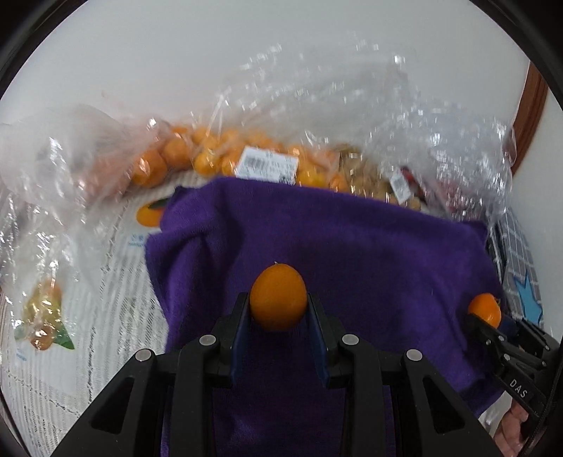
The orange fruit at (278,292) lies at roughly 10.5 cm from the camera.
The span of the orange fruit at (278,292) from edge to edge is 2.9 cm.
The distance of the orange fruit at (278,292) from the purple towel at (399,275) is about 13.3 cm.
